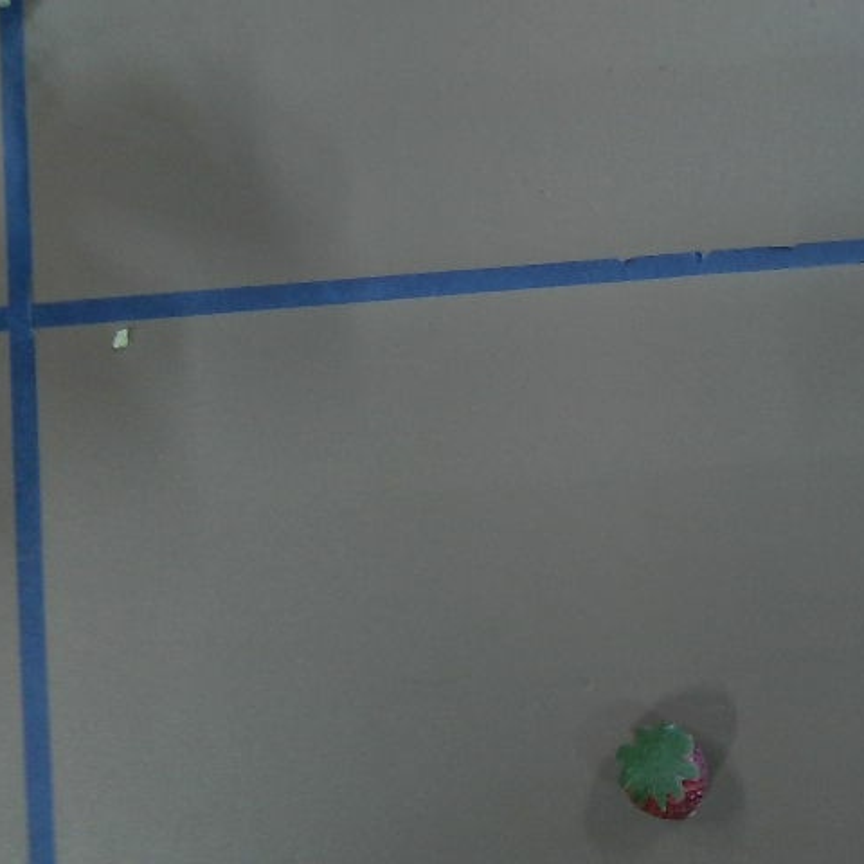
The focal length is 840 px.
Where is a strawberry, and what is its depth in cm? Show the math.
Pixel: (663, 778)
Edge pixels: (621, 771), (708, 771)
Size in the image = 708 - 621 = 87 px
Actual size: about 3.0 cm
Depth = focal length * actual size / size in the image = 840 * 3.0 / 87 = 29.0 cm
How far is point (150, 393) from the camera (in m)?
0.320
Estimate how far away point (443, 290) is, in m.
0.325
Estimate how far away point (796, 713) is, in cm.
31.7
